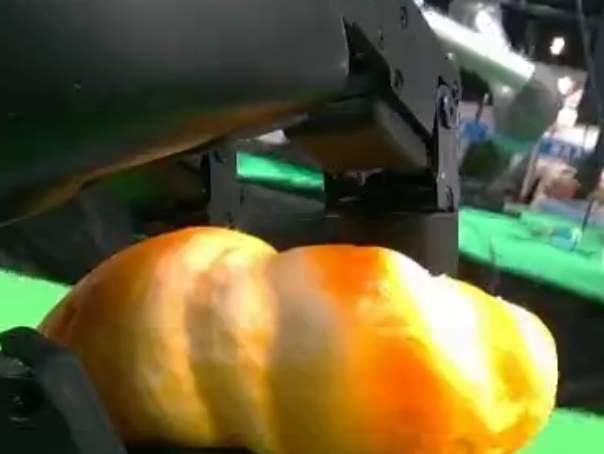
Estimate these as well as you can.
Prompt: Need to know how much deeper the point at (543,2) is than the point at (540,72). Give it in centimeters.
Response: 237.4

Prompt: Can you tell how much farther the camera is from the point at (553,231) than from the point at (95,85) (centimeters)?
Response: 97.0

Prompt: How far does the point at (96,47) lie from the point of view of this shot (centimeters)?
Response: 6.5

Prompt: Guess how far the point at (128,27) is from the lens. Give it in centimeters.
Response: 6.7

